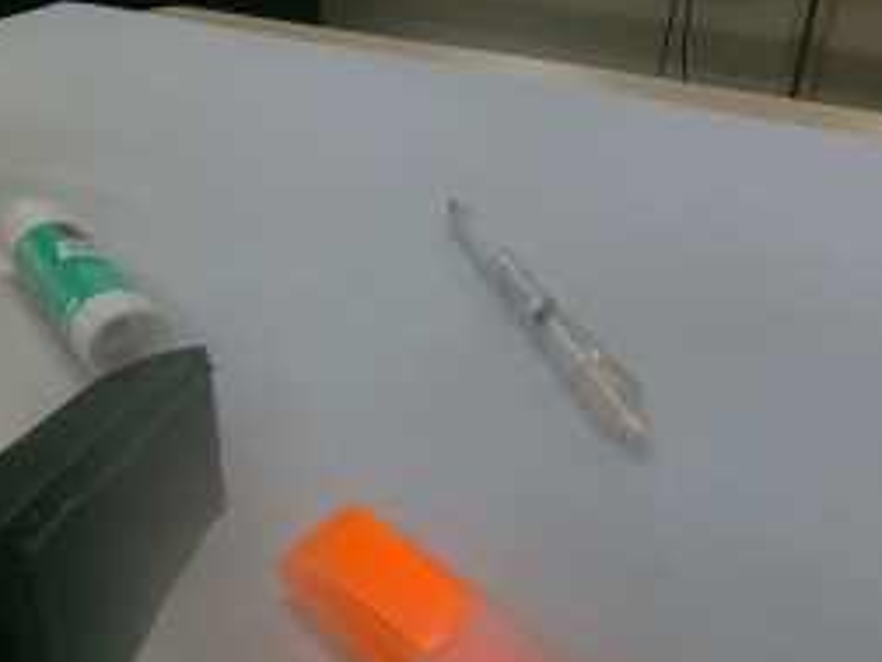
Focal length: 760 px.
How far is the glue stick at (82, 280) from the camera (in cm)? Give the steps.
Physical span ≈ 2.2 cm
Edge pixels: (46, 310), (106, 262)
Apparent span = √((106 - 46)² + (310 - 262)²) = 77 px
Depth = focal length · physical span / apparent span = 760 · 2.2 / 77 = 21.7 cm
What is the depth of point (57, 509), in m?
0.062
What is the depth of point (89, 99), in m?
0.425
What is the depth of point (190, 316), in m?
0.255
